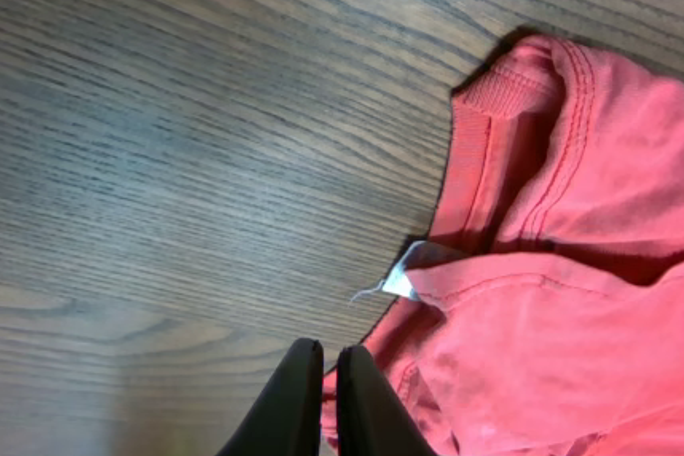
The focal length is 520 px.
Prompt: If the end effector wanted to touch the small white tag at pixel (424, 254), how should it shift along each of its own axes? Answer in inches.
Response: right 1.5in, down 2.0in, forward 4.4in

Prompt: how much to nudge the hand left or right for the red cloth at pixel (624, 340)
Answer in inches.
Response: right 6.1in

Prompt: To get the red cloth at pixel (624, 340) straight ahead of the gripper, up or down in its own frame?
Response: down

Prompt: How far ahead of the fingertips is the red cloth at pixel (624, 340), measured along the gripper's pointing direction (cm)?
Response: 13.7cm

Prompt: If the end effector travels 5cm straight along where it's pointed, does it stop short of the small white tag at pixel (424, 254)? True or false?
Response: true

